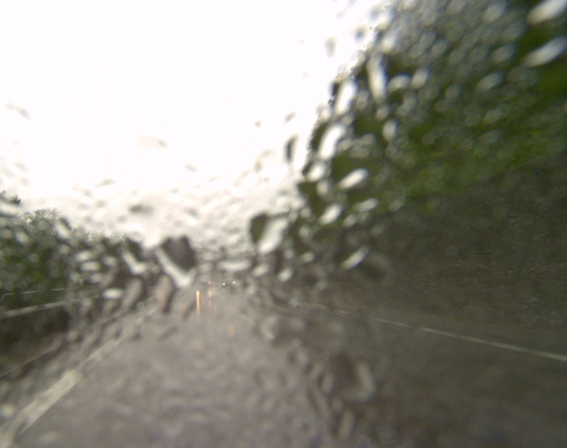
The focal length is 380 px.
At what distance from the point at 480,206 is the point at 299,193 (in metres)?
63.5

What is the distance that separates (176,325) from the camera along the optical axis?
40.8 feet

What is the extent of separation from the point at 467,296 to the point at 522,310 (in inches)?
73.7

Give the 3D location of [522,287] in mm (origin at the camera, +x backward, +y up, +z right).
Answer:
(-10494, -1586, 5287)

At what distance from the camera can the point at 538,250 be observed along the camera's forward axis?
10.6 meters

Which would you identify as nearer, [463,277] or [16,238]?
[463,277]

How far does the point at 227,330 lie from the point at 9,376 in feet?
23.4

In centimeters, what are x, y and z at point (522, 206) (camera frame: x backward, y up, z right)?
(-1148, 27, 559)

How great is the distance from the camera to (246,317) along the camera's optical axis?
14605mm

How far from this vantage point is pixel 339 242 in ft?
77.3

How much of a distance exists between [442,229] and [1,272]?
25099 mm

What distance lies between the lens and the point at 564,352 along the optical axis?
26.7ft

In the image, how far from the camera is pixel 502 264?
11356 mm

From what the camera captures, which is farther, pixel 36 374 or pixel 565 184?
pixel 565 184

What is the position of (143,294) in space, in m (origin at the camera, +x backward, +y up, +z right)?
(-24.25, -4.67, -9.52)

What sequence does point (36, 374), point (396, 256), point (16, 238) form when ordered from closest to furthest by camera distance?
1. point (36, 374)
2. point (396, 256)
3. point (16, 238)

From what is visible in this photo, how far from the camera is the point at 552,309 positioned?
953cm

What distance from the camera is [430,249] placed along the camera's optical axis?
14588mm

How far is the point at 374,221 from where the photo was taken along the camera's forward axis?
19582mm

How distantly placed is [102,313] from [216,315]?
483 cm

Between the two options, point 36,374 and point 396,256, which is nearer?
point 36,374

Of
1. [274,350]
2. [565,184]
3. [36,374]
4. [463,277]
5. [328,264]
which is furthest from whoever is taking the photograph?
[328,264]

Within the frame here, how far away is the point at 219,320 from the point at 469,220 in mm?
8509
